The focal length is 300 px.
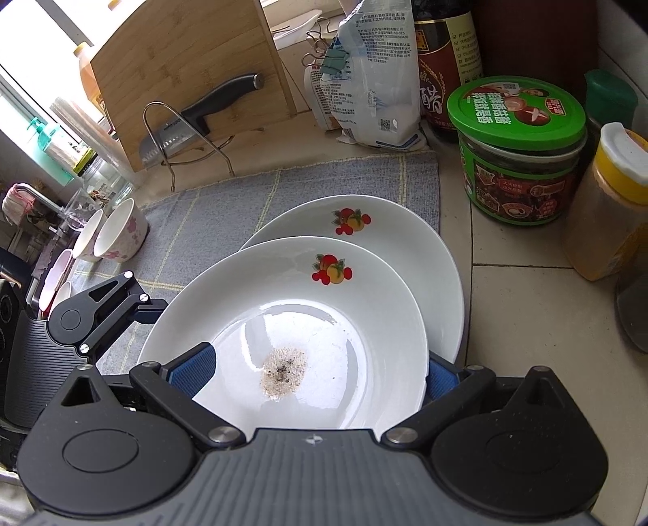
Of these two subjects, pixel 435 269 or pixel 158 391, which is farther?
pixel 435 269

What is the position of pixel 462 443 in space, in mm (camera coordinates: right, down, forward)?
(30, 34, 49)

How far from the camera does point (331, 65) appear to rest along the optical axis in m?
0.231

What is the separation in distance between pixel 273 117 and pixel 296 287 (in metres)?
0.230

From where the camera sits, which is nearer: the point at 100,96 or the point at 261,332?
the point at 261,332

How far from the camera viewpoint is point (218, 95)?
0.933 feet

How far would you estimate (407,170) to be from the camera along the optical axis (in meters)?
0.256

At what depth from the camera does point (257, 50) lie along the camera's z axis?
9.96 inches

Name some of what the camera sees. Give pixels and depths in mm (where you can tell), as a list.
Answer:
- top plate (292,324): 167 mm
- counter (506,324): 162 mm
- window (24,53)

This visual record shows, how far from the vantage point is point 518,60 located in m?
0.154

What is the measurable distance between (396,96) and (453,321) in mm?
195

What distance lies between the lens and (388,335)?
132 mm

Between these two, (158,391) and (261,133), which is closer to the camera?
(158,391)

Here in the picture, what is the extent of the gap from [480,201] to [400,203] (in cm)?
6.8

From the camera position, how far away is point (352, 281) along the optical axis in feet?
0.496

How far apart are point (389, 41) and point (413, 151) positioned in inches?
4.35

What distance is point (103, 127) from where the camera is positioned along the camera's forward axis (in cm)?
46.4

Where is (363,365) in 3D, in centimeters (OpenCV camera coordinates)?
(2.4, 4.3, 14.0)
